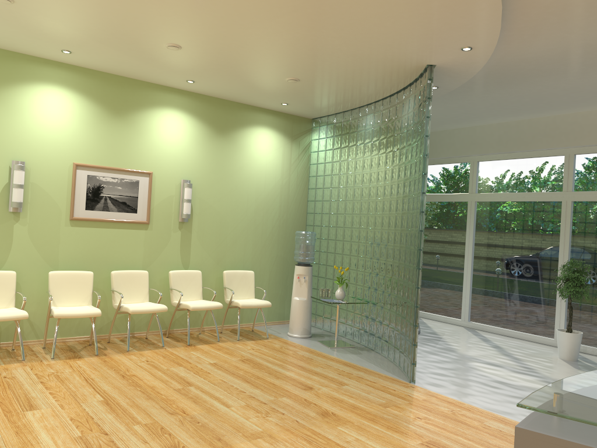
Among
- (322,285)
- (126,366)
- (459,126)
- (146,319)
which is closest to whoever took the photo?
(126,366)

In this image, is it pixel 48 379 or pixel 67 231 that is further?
pixel 67 231

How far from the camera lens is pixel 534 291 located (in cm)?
812

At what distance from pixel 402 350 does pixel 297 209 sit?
10.6 ft

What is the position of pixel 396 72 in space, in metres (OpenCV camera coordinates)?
(1.09, -1.69, 5.75)

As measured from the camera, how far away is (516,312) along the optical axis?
8.33m

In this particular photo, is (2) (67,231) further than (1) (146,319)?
No

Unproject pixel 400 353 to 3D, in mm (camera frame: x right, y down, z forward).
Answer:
(1174, 1489, 5934)

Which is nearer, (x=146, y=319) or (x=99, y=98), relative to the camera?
(x=99, y=98)

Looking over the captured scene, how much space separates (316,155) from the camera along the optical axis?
27.4ft

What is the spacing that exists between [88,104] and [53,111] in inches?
16.8

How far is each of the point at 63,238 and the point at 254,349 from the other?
106 inches

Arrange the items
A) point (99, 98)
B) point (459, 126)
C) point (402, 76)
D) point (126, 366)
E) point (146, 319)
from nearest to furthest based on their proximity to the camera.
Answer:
point (126, 366)
point (402, 76)
point (99, 98)
point (146, 319)
point (459, 126)

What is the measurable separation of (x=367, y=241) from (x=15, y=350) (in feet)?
14.7

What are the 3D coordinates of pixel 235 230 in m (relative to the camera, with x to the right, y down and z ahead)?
(-0.93, 0.09, 7.69)

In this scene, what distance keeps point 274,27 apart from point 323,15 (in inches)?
21.2

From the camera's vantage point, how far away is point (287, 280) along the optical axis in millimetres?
8301

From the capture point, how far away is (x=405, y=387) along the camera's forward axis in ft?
17.3

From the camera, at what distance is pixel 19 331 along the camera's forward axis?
17.8 feet

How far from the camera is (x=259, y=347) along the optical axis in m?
6.57

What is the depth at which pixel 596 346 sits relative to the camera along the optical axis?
290 inches

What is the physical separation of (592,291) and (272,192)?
491 centimetres

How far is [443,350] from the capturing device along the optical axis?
23.1 feet
